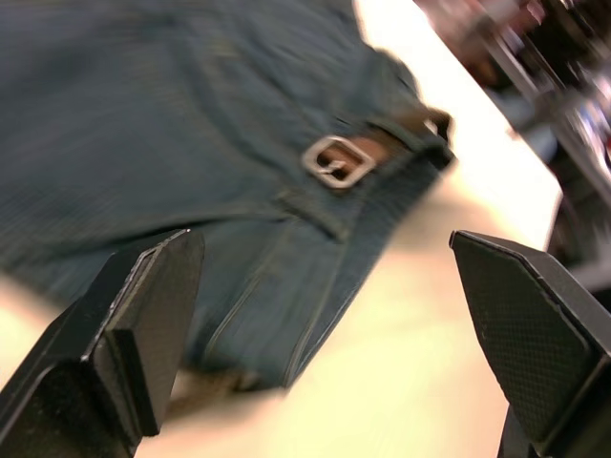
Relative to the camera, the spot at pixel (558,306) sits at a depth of 6.4 centimeters.
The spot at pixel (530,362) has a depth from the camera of 7.0 centimeters.
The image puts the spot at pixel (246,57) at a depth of 29.9 centimeters.
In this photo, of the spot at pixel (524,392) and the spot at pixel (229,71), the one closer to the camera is the spot at pixel (524,392).
